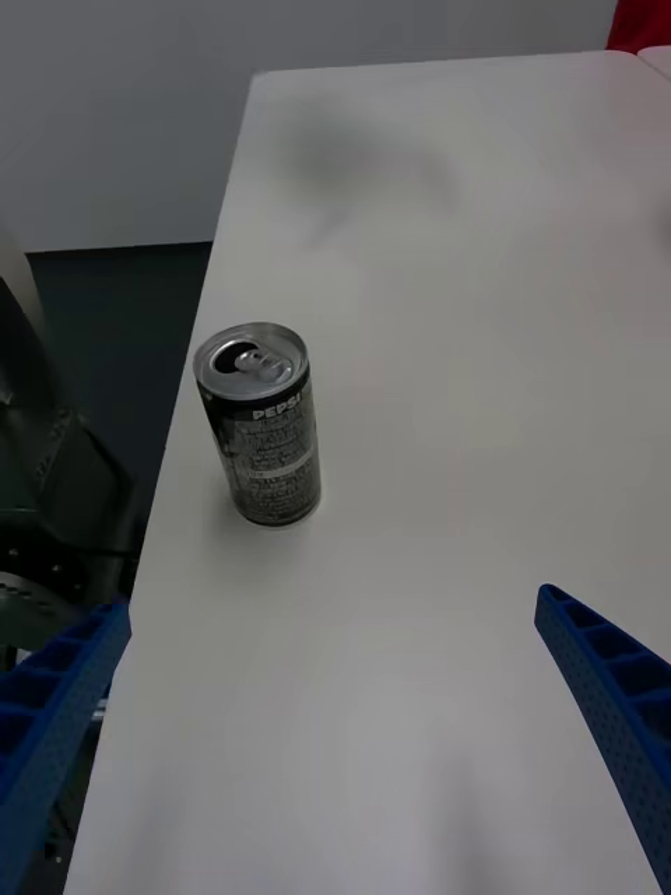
Question: Wider than 8 cm? I mean the can seen at (257, 396). Return a boolean.
Answer: false

Question: Along whichever side is longest, how long is the can seen at (257, 396)?
Answer: The maximum extent of the can seen at (257, 396) is roughly 10.6 cm.

